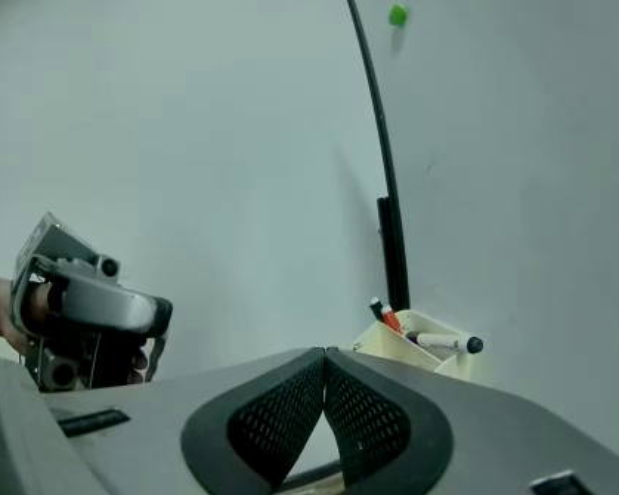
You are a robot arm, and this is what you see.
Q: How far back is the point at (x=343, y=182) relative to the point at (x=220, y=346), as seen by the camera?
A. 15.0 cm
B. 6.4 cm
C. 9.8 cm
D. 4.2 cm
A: C
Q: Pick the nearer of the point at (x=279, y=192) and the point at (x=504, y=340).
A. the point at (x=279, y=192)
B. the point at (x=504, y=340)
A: B
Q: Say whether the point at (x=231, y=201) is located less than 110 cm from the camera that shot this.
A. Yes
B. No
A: A
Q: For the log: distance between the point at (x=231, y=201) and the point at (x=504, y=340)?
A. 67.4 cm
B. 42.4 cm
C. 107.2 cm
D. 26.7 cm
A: A
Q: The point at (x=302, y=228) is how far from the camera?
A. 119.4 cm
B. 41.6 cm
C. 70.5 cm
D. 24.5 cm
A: C
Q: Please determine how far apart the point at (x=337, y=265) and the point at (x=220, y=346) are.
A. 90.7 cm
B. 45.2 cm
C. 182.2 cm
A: B
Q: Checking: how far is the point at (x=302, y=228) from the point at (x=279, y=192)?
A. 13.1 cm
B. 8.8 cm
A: A
